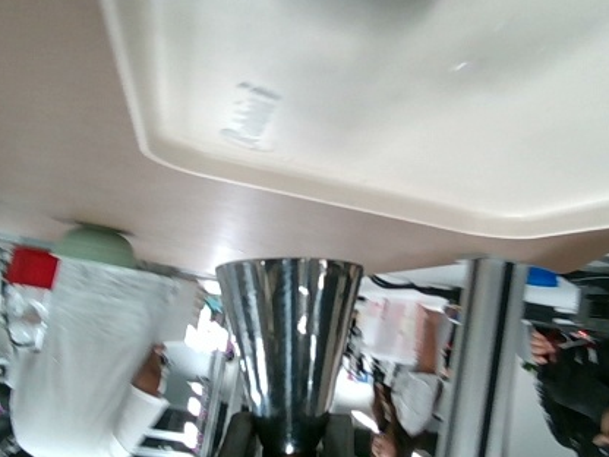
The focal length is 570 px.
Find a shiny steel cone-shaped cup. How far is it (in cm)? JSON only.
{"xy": [289, 305], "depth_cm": 13.7}
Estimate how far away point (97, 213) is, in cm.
68.0
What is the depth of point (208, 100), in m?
0.227
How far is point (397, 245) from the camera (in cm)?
51.0
